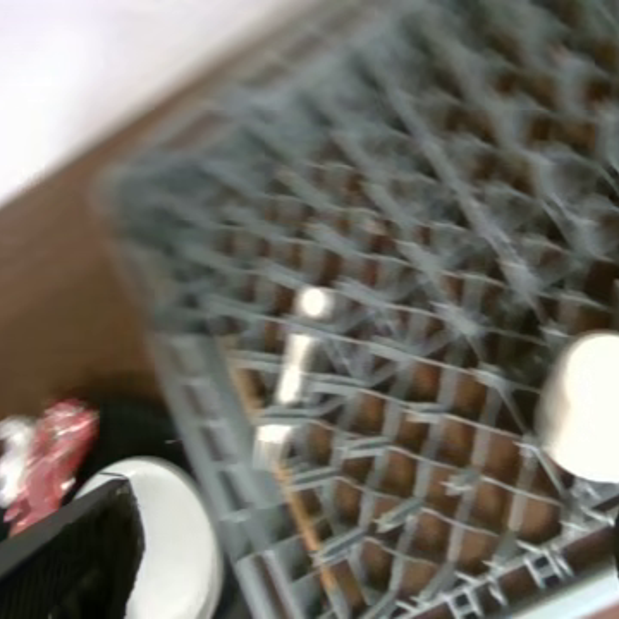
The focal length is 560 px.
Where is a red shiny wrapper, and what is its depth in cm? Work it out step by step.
Location: (59, 446)
Edge pixels: (27, 459), (73, 480)
Span in the image = √((73 - 27)² + (480 - 459)²) = 51 px
Actual span ≈ 5.0 cm
Distance from the camera = focal length × actual span / span in the image = 560 × 5.0 / 51 = 54.9 cm
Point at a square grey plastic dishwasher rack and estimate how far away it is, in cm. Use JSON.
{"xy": [480, 162], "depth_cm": 47.4}
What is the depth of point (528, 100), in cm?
47.0
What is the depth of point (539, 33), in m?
0.472
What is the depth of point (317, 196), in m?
0.517
